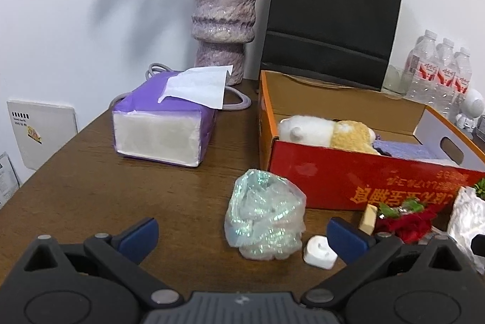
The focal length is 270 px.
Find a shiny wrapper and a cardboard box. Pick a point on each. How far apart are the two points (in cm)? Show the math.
Shiny wrapper: pixel (265, 225), depth ≈ 17.7 cm
Cardboard box: pixel (336, 179), depth ≈ 22.7 cm
Offset in the image plane ≈ 7.3 cm
Depth offset = 22.7 - 17.7 = 5.0 cm
Straight-line distance = √(offset in the image plane² + depth offset²) = √(7.3² + 5.0²) = 8.8 cm
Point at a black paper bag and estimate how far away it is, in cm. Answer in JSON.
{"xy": [334, 9], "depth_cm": 42.8}
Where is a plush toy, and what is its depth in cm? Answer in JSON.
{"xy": [351, 135], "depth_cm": 27.5}
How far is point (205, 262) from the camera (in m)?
0.19
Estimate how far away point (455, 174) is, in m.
0.22
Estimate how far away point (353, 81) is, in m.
0.48
